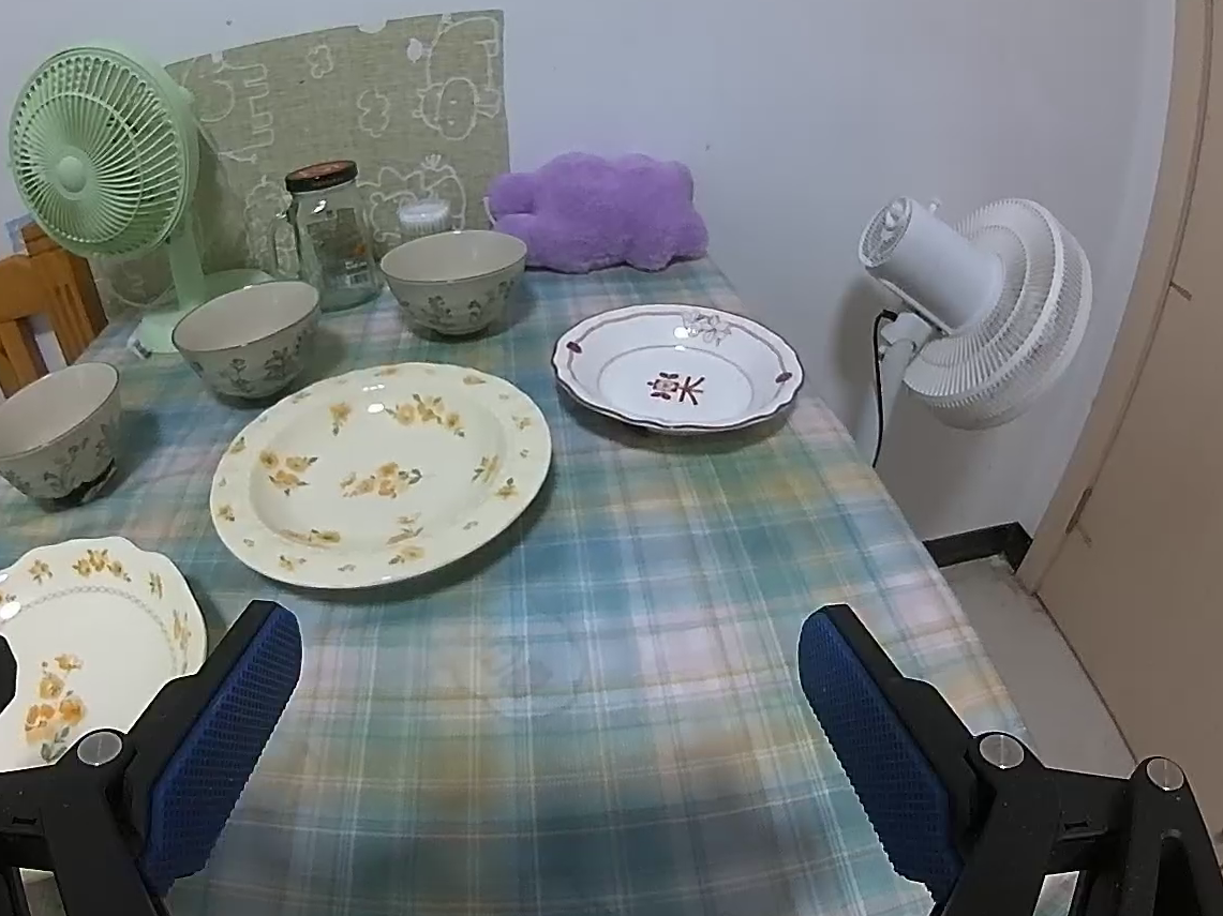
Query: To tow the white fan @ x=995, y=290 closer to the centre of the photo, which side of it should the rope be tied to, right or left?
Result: left
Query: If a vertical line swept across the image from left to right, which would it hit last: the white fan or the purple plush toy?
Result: the white fan
